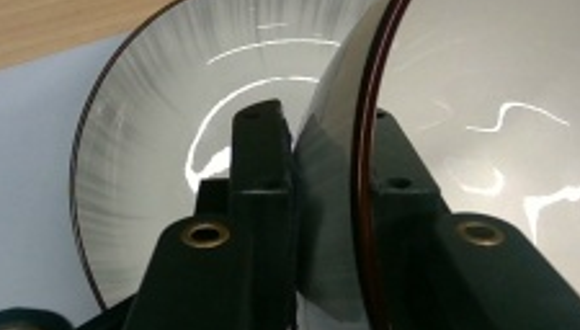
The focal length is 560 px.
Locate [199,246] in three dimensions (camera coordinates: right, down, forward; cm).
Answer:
(-1.2, 1.1, 7.2)

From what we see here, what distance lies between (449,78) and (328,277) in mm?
62

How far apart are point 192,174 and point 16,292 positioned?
72 mm

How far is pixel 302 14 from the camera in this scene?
0.231 m

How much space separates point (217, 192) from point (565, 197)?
84 mm

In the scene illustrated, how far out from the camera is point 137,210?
192mm

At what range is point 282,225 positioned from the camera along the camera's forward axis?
0.081 m

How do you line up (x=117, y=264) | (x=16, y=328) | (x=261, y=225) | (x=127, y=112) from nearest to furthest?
(x=16, y=328) → (x=261, y=225) → (x=117, y=264) → (x=127, y=112)

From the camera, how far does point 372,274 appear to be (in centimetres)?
7.4

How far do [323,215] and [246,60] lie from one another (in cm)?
15.4

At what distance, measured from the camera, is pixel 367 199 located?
76 millimetres

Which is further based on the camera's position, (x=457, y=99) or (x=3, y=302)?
(x=3, y=302)

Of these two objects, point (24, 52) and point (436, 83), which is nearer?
point (436, 83)

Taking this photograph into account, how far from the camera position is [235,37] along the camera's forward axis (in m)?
0.224

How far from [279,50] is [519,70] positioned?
123mm

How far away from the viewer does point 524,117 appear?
13.2cm

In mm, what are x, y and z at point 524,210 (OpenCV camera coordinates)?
(56, 11, 136)

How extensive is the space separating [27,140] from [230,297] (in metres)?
0.169

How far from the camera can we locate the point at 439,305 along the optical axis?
2.68 inches

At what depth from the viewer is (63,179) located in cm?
20.1

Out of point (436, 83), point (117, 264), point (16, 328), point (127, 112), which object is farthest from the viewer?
point (127, 112)

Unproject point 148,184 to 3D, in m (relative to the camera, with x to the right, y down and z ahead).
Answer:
(-0.051, 0.007, 0.198)
